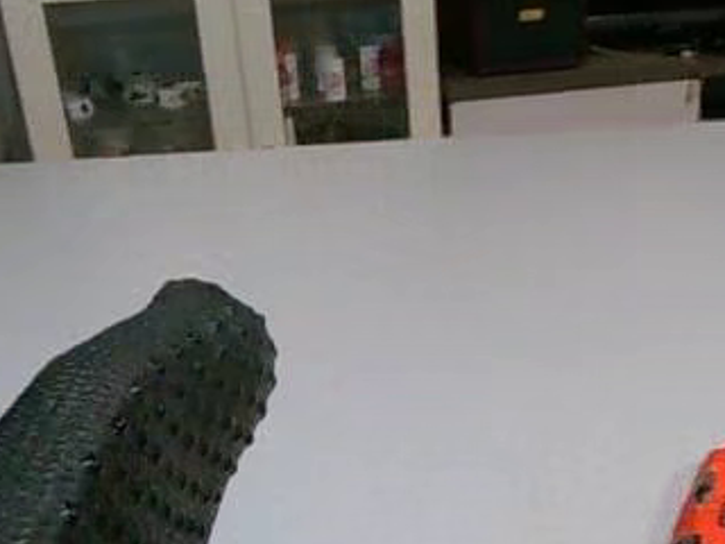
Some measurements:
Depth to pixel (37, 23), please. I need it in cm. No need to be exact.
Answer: It's 146 cm away.
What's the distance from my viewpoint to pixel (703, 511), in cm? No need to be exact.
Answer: Its depth is about 31 cm.
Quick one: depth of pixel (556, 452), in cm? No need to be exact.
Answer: Looks like 38 cm.
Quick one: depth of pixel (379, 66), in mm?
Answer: The depth is 1561 mm.
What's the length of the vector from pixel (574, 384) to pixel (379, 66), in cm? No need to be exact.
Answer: Somewhere around 121 cm.
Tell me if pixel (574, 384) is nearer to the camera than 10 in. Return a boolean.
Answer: false
